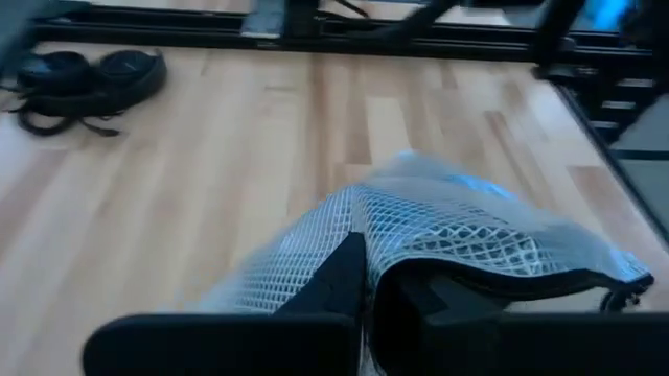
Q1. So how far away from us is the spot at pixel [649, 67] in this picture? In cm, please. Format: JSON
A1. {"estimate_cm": 51.4}

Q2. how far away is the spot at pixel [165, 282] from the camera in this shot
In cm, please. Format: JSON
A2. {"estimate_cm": 27.4}

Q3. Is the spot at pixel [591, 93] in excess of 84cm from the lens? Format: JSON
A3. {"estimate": false}

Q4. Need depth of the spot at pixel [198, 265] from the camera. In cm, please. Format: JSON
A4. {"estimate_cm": 28.4}

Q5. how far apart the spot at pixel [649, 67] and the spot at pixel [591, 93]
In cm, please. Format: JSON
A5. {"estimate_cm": 7.9}

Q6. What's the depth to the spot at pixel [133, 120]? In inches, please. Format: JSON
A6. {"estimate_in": 15.3}

